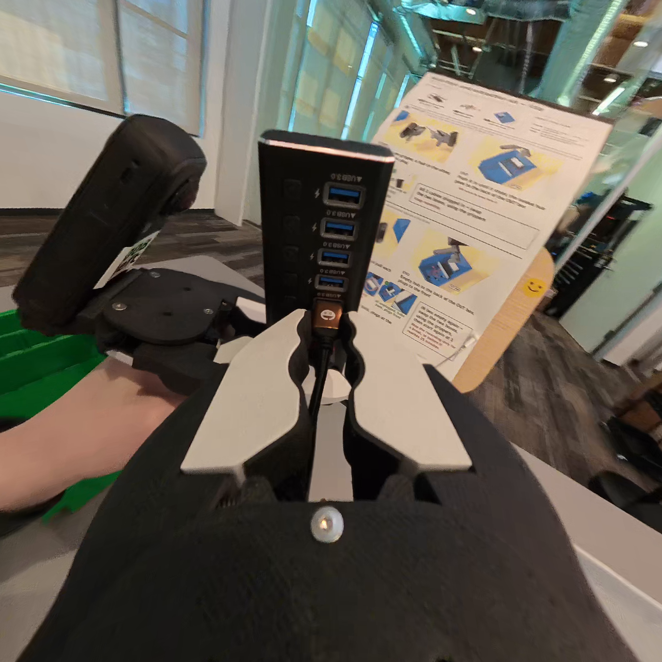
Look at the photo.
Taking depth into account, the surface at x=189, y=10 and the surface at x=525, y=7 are 3236 millimetres apart.
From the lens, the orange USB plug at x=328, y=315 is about 136 millimetres away.
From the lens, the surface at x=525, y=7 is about 2810 millimetres away.
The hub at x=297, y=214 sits 113 millimetres from the camera.
